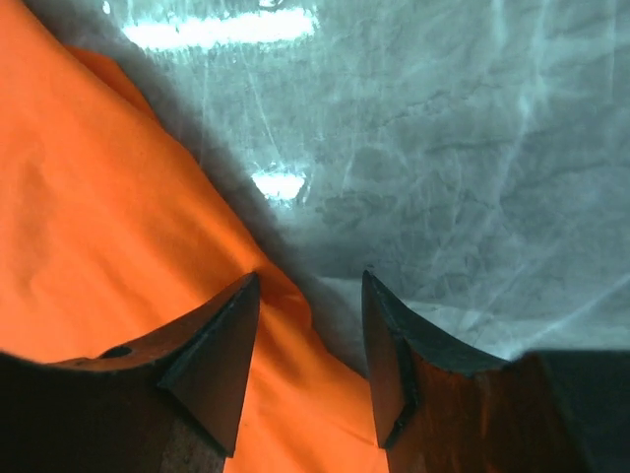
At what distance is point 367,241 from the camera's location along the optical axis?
0.142 metres

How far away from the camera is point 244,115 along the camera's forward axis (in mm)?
131

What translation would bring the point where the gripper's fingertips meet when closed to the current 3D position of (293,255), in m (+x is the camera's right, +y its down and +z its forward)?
(-0.006, -0.010, 0.005)

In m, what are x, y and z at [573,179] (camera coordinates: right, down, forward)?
(0.074, -0.016, 0.114)

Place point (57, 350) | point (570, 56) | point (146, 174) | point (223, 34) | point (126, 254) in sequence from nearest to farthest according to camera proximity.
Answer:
point (570, 56)
point (223, 34)
point (146, 174)
point (126, 254)
point (57, 350)

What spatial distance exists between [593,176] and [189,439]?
12.5cm

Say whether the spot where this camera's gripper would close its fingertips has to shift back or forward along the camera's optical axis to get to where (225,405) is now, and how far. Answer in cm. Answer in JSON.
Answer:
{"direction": "back", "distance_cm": 4.9}

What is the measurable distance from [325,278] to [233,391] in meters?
0.059

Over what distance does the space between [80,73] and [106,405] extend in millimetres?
122

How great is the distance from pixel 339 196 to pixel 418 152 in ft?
0.102

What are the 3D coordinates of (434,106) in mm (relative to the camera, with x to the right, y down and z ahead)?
(33, -38, 114)

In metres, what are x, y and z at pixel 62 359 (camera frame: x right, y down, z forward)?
(-0.157, 0.075, 0.231)

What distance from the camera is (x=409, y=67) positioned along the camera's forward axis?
0.111 m

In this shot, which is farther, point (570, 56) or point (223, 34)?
point (223, 34)

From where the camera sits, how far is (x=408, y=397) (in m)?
0.067

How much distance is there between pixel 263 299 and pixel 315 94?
0.081 metres

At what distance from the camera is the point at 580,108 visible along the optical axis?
0.344ft

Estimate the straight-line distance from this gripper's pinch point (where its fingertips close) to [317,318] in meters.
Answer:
0.025

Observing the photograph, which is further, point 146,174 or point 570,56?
point 146,174

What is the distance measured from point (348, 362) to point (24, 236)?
16.6 cm

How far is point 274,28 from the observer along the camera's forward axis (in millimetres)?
116

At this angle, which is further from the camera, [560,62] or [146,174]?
[146,174]

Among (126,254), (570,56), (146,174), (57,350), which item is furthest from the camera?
(57,350)

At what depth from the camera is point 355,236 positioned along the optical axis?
0.466 feet

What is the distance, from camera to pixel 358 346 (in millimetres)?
168

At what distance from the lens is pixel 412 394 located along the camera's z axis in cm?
6.5

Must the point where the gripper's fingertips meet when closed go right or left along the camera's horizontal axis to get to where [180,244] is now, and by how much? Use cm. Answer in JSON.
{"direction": "left", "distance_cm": 5.0}
